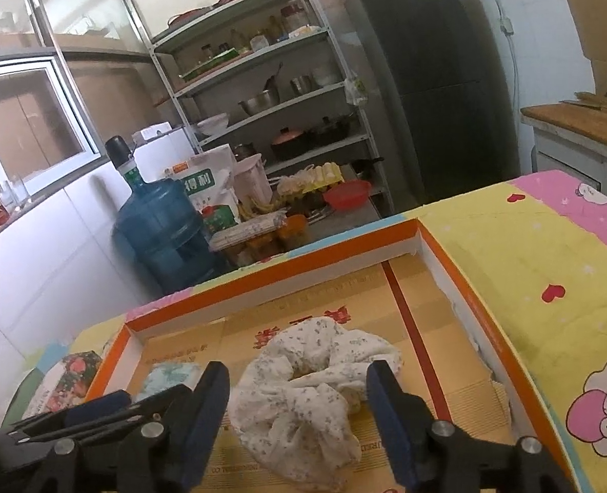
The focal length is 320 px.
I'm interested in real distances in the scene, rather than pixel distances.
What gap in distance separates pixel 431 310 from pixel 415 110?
5.322ft

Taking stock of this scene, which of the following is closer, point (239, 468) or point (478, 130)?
point (239, 468)

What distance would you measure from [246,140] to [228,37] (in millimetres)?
763

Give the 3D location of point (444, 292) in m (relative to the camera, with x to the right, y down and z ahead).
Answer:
(0.096, 0.029, 0.197)

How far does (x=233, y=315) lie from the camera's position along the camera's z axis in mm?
269

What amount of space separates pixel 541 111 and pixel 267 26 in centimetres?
174.0

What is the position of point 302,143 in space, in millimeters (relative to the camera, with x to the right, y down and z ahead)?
(-4, -631, 1857)

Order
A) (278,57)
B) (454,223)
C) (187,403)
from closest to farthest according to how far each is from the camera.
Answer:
(187,403)
(454,223)
(278,57)

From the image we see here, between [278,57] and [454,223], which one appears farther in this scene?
[278,57]

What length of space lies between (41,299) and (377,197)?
72.84 inches

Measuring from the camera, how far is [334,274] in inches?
10.02

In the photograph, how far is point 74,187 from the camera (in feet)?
2.555

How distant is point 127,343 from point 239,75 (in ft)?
6.661

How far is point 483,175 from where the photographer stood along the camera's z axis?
65.94 inches

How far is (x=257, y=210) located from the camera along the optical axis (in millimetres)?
1359

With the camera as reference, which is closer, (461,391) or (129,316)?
(461,391)

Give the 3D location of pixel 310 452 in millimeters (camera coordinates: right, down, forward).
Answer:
(4, 90, 117)

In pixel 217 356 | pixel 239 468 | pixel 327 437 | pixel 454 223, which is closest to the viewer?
pixel 327 437

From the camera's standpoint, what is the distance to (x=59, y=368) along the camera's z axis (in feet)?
0.681

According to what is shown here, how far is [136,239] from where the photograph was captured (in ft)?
3.023

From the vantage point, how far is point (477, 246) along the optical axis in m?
0.229

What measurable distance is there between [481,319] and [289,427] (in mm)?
111

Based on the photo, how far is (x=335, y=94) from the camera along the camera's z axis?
190.8 centimetres
